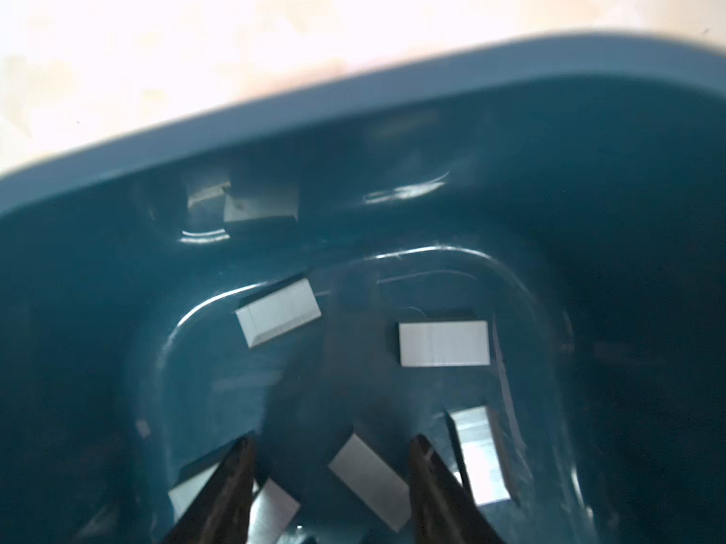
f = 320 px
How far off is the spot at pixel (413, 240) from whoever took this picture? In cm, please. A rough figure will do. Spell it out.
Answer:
Ten centimetres.
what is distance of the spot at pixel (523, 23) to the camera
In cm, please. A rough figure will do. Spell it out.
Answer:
Twelve centimetres.
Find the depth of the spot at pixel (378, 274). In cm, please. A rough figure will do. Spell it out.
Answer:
Ten centimetres.
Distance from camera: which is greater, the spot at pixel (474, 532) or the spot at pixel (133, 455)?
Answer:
The spot at pixel (133, 455).
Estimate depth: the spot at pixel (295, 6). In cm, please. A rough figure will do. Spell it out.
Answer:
Eleven centimetres.
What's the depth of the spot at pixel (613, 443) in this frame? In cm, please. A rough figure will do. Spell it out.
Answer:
Ten centimetres.
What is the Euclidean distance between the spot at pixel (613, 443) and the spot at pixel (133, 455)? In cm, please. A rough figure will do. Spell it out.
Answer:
Fourteen centimetres.
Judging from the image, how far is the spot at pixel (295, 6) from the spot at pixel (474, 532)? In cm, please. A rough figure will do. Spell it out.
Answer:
Fifteen centimetres.
